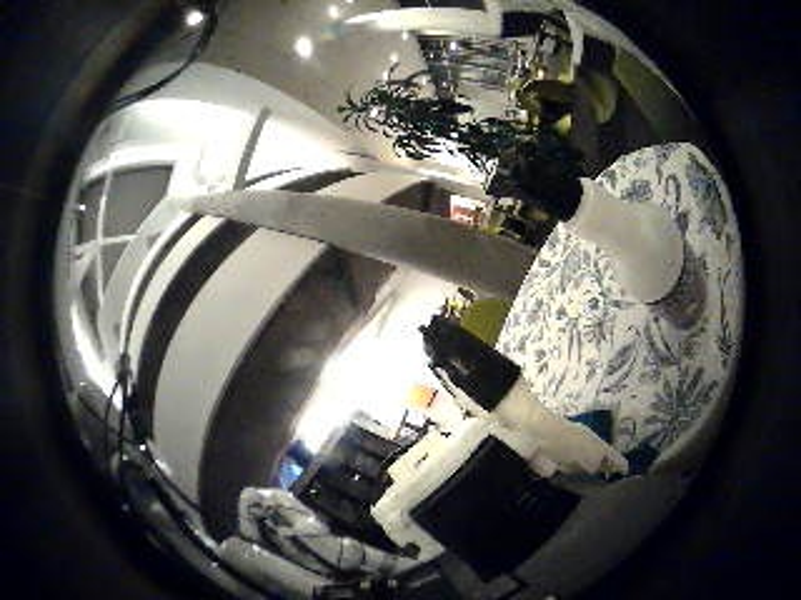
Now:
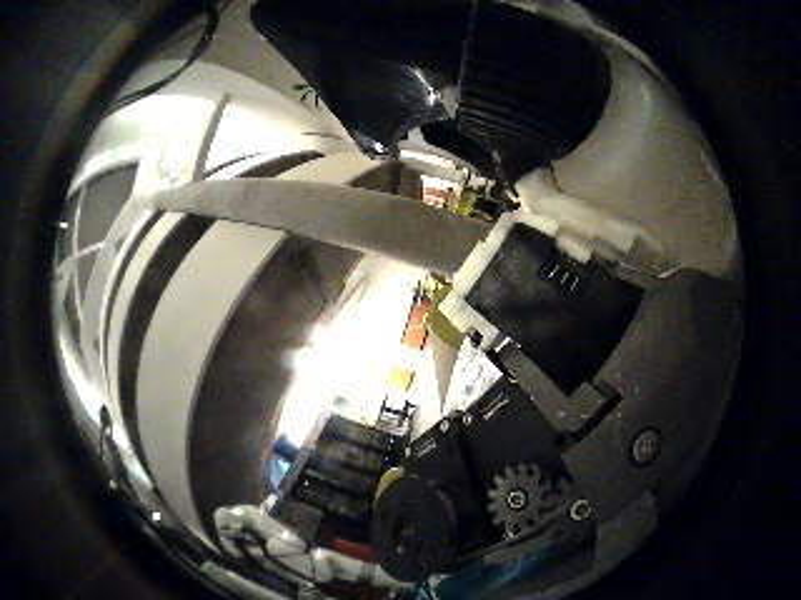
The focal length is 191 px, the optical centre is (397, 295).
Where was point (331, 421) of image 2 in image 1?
[350, 431]
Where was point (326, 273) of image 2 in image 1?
[360, 285]
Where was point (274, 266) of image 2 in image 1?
[312, 275]
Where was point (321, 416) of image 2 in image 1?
[340, 425]
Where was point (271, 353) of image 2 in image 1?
[301, 357]
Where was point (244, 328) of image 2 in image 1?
[279, 330]
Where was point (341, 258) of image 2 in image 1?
[375, 271]
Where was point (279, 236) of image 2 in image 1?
[317, 247]
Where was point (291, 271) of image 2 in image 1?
[327, 281]
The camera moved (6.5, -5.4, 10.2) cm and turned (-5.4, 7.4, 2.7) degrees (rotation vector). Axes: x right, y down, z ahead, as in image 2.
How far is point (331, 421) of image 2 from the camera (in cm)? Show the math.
In image 1: (350, 431)
Lens distortion: too large to triangulate
Depth by eye ≈ 362.5 cm
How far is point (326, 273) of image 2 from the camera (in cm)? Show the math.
In image 1: (360, 285)
Lens distortion: small
Corrected for the turn = (360, 285) rotated by (5.4, -7.4, -2.7) degrees = (332, 269)
Parallax in x = 332 - 326 = 6 px, too small to triangulate
Depth by eye ≈ 269.9 cm
